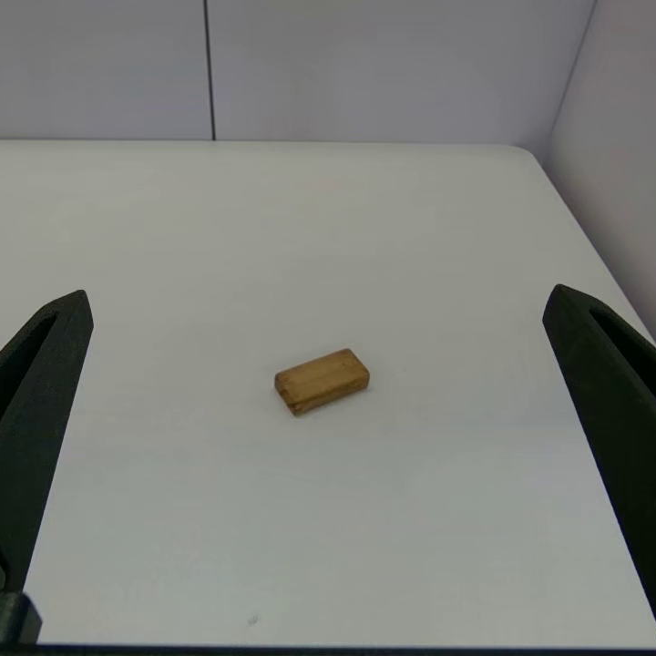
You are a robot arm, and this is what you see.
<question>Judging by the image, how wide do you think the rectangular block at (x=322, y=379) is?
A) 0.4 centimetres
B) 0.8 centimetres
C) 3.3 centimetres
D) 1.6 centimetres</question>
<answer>C)</answer>
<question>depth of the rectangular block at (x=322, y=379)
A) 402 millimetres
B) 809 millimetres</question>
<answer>A)</answer>
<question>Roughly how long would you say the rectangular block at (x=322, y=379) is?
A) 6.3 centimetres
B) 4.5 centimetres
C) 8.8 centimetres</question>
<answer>A)</answer>
